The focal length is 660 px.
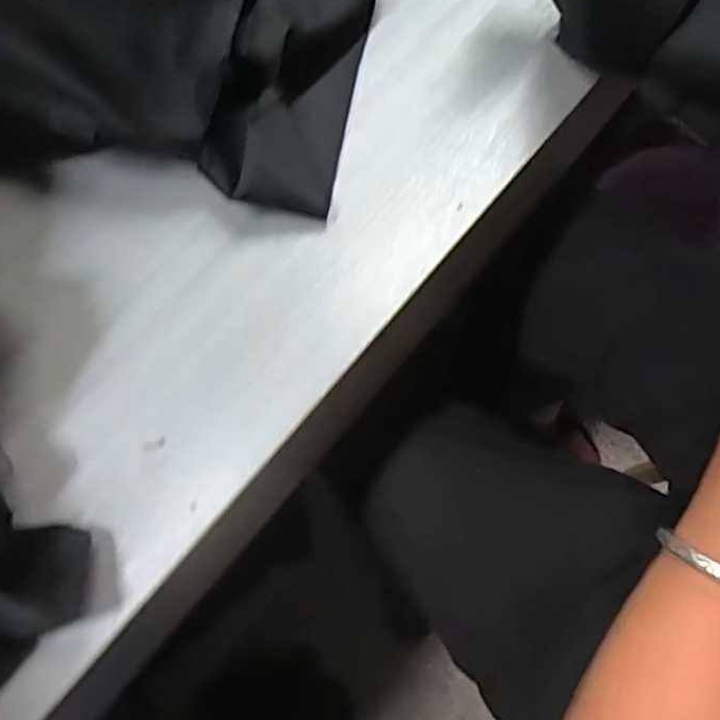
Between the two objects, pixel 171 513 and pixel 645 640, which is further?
pixel 171 513

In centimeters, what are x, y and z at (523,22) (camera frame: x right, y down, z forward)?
(9.7, -19.9, 38.8)

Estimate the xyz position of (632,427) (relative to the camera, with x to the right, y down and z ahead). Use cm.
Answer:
(20.5, 5.0, 47.5)

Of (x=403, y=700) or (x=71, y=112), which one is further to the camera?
(x=403, y=700)

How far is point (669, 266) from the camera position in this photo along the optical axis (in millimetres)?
442

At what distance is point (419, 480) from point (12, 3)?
33.9cm

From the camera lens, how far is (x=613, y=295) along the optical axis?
46.0 cm

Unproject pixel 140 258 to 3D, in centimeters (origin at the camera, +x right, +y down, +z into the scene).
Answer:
(-11.3, -5.3, 35.8)

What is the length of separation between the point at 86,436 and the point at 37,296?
0.266 feet

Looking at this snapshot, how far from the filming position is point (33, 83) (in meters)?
0.332

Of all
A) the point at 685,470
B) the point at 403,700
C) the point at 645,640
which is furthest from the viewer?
the point at 403,700

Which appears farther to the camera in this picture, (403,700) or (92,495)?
(403,700)

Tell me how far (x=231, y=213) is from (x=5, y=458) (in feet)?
0.544

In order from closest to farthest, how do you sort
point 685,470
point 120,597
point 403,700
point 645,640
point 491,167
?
point 645,640 → point 120,597 → point 491,167 → point 685,470 → point 403,700

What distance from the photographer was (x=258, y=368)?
342 millimetres

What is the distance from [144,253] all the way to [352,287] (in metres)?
0.110

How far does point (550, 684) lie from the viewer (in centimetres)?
40.6

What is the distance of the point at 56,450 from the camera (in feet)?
1.108

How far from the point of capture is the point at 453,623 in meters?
0.431

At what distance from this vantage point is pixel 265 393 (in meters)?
0.340

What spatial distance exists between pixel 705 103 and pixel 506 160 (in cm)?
10.4

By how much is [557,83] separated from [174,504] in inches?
12.24

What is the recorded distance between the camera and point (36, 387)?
34.8 centimetres
